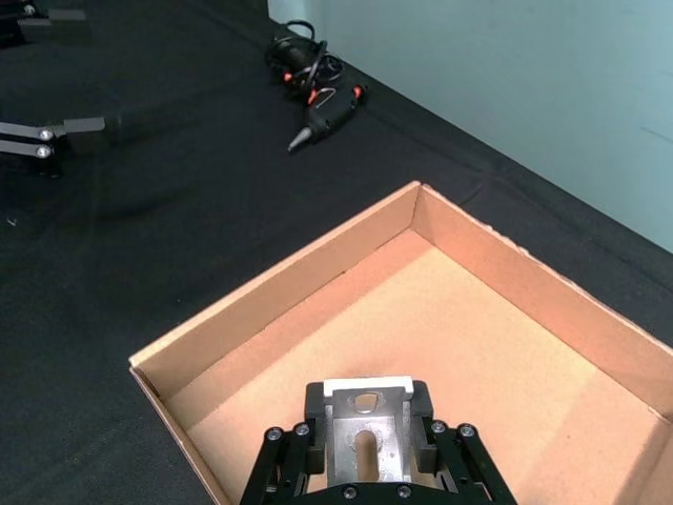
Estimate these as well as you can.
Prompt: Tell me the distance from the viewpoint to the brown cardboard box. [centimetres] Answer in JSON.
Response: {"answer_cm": 22.3}

